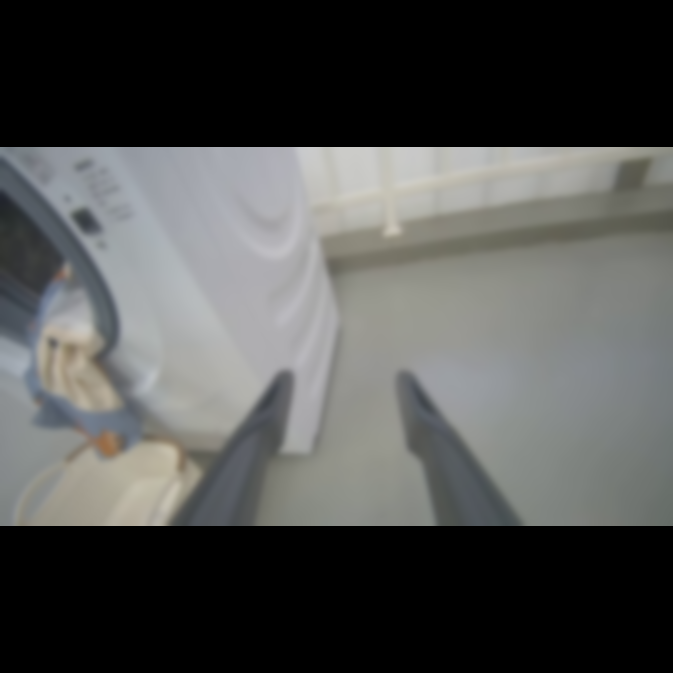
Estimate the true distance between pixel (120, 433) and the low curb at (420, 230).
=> 956 millimeters.
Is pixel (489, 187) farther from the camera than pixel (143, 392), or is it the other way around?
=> Pixel (489, 187).
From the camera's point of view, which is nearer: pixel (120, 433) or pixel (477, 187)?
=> Pixel (120, 433).
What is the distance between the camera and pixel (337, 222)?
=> 943 millimeters.
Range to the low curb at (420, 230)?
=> 894 millimeters.
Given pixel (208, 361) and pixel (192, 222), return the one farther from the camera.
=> Pixel (208, 361).
